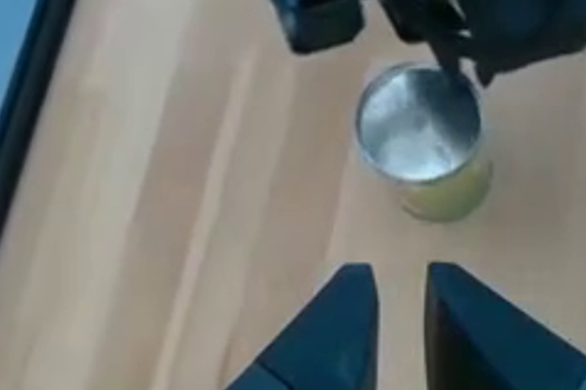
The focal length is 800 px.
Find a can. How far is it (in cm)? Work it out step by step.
Location: (420, 106)
Opposite edges: (356, 142), (484, 142)
Apparent size = 484 − 356 = 128 px
Real size ≈ 6.5 cm
Distance = focal length × real size ÷ apparent size = 800 × 6.5 ÷ 128 = 40.6 cm
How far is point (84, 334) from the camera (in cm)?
53.1
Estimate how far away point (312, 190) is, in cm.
52.1
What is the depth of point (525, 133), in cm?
49.7
